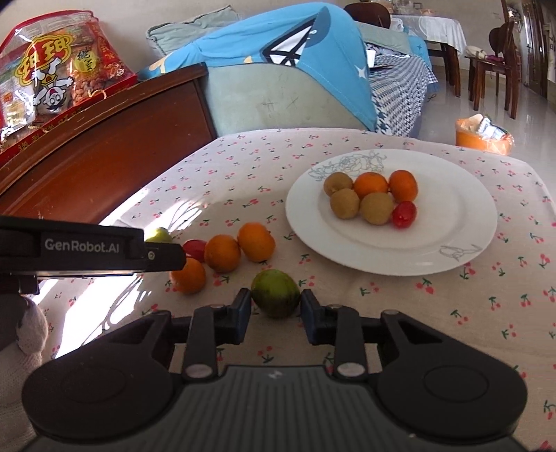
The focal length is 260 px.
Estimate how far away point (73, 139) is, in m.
0.278
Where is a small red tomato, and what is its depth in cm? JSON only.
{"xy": [404, 214], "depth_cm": 19.1}
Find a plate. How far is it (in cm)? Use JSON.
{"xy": [454, 225], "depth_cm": 18.3}
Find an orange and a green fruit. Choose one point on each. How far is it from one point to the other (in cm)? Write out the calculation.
Orange: at (255, 240), depth ≈ 20.3 cm
Green fruit: at (275, 292), depth ≈ 13.9 cm
Gap in the image plane ≈ 3.1 cm
Depth gap = 20.3 - 13.9 = 6.4 cm
Distance = sqrt(gap in the image plane^2 + depth gap^2) = sqrt(3.1^2 + 6.4^2) = 7.1 cm
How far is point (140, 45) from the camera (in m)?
0.608
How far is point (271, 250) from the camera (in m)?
0.208
